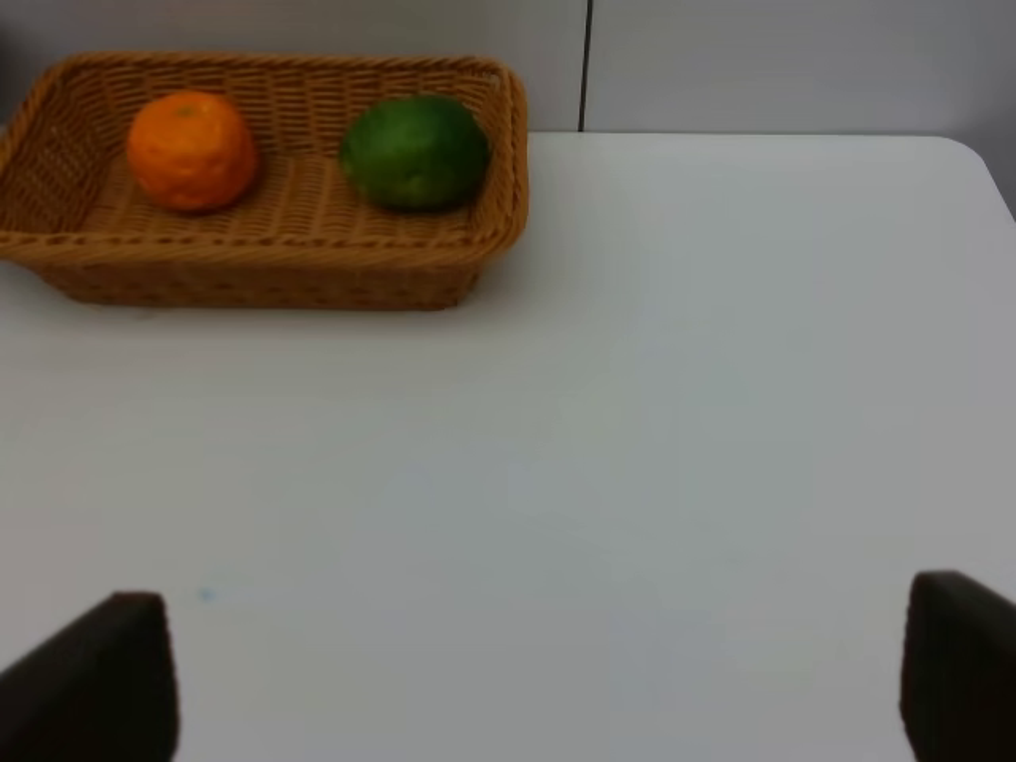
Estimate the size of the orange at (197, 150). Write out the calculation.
Real span: about 7.0 cm
Endpoints: (134, 171), (250, 133)
Span in the image = sqrt((250 - 134)^2 + (171 - 133)^2) = 122 px
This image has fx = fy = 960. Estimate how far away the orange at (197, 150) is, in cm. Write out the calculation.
Distance from the camera = focal length * real span / span in the image = 960 * 7.0 / 122 = 55.1 cm
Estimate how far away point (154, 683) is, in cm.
10.7
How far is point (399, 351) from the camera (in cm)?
52.3
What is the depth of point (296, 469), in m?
0.468
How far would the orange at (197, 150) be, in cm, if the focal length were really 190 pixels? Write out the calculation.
Distance from the camera = focal length * real span / span in the image = 190 * 7.0 / 122 = 10.9 cm
